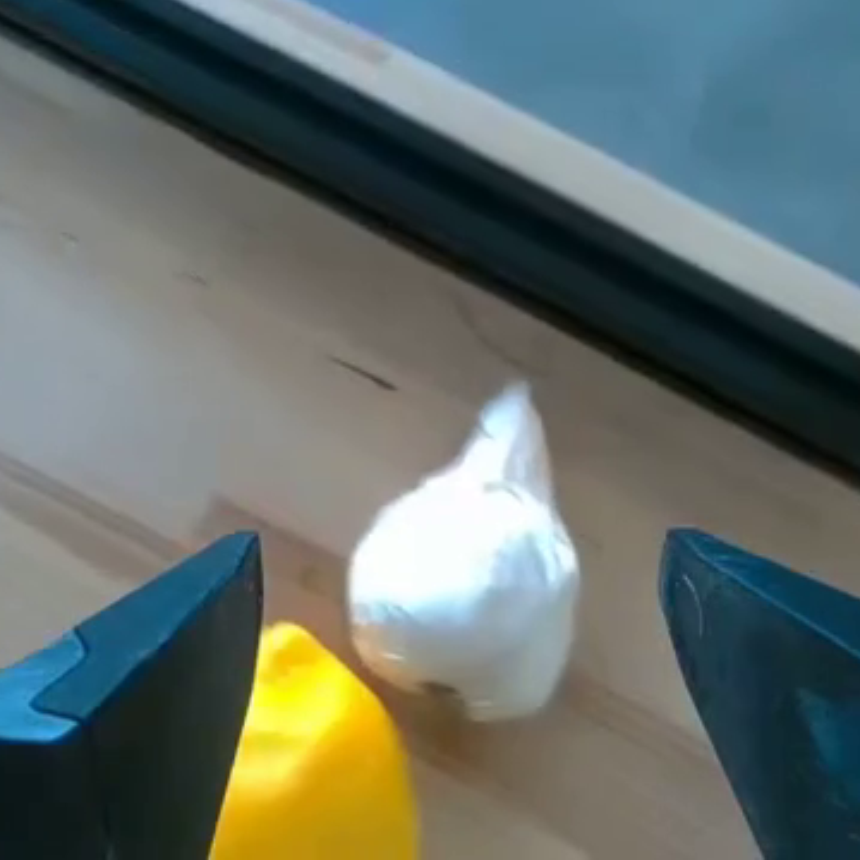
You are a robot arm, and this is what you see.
**Question:** Toward which side of the frame must the yellow lemon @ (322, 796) be moved to get to the white garlic bulb? Say left or right.
**Answer:** right

**Question:** For reaching the yellow lemon, does the white garlic bulb go up or down in the picture?
**Answer:** down

